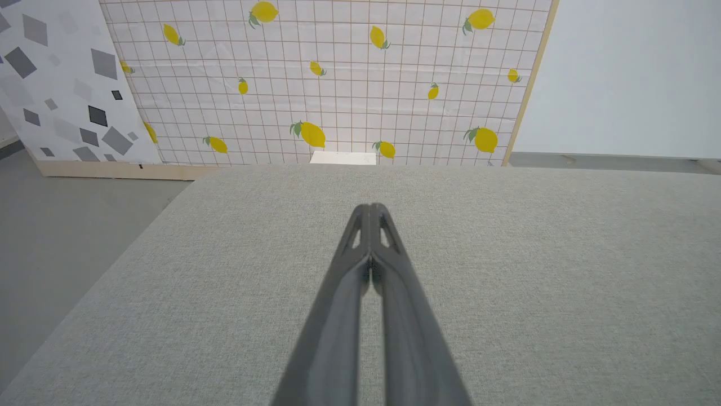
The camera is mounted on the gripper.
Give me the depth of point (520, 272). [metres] 0.260 m
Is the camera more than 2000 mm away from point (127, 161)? no
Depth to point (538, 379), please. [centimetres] 18.5 cm
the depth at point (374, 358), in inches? 7.8 in
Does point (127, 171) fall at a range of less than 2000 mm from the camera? yes
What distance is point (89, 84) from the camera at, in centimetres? 85.5 cm
